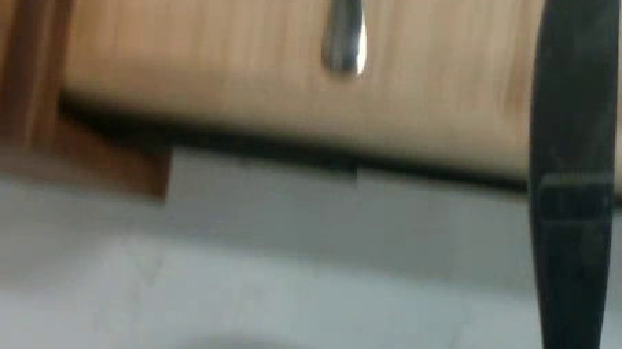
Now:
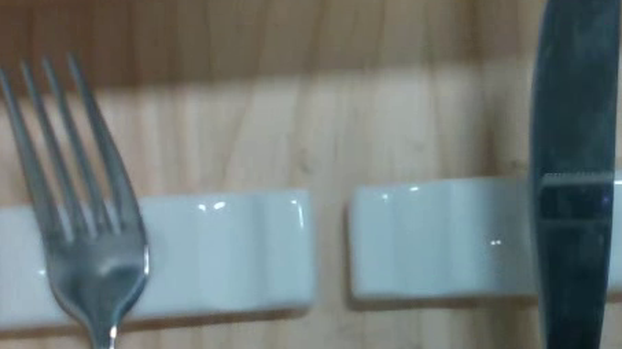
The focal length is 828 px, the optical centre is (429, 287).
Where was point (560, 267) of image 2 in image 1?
moved
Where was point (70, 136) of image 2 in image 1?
out of view
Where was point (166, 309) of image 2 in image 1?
out of view
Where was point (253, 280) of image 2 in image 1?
out of view
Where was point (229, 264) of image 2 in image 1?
out of view
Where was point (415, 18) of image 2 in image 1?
out of view
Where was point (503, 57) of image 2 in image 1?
out of view
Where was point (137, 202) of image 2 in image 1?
out of view
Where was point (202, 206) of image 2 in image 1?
out of view
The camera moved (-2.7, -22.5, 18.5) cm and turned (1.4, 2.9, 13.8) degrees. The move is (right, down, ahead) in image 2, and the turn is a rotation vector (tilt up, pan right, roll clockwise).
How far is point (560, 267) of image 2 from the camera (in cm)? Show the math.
In image 1: it moved, so can't triangulate
Estimated depth ≈ 17.2 cm
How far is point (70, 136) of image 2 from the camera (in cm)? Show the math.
In image 1: out of view, so can't triangulate
Estimated depth ≈ 22.1 cm
